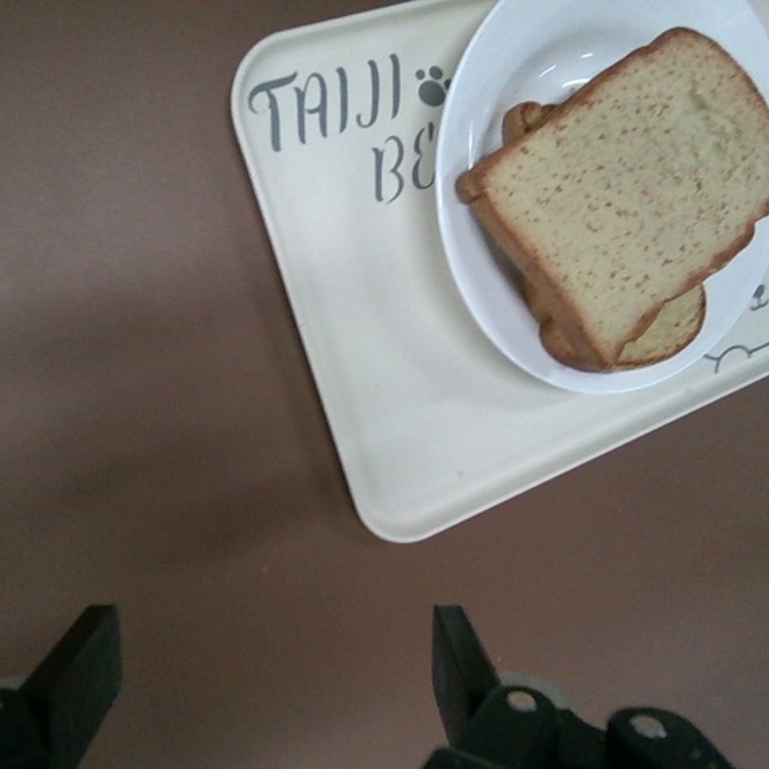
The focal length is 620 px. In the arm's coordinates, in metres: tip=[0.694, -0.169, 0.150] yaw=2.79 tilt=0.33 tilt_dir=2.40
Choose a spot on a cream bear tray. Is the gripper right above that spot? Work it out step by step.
Cream bear tray: at (444, 431)
Spot straight below the gripper: (199, 454)
Error right in the picture ≈ 0.137 m
Error up in the picture ≈ -0.002 m
Picture right, in the arm's axes = (cos(yaw), sin(yaw)) = (cos(2.79), sin(2.79)) = (-0.939, 0.344)
Picture up, in the arm's axes = (-sin(yaw), cos(yaw)) = (-0.344, -0.939)
Move = error right × picture right + error up × picture up = 0.137 × (-0.939, 0.344) + (-0.002) × (-0.344, -0.939) = (-0.128, 0.049) m
Goal = tip + move = (0.694, -0.169) + (-0.128, 0.049) = (0.566, -0.120) m
Distance to move = √((-0.128)² + 0.049²) = 0.137 m
Lined up (within 0.02 m)? 0.137 ≥ 0.02, so no
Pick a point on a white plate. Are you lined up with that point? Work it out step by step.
White plate: at (532, 48)
Spot straight below the gripper: (199, 454)
Error right in the picture ≈ 0.175 m
Error up in the picture ≈ 0.196 m
Picture right, in the arm's axes = (cos(yaw), sin(yaw)) = (cos(2.79), sin(2.79)) = (-0.939, 0.344)
Picture up, in the arm's axes = (-sin(yaw), cos(yaw)) = (-0.344, -0.939)
Move = error right × picture right + error up × picture up = 0.175 × (-0.939, 0.344) + 0.196 × (-0.344, -0.939) = (-0.232, -0.124) m
Goal = tip + move = (0.694, -0.169) + (-0.232, -0.124) = (0.462, -0.293) m
Distance to move = √((-0.232)² + (-0.124)²) = 0.263 m
Lined up (within 0.02 m)? 0.263 ≥ 0.02, so no
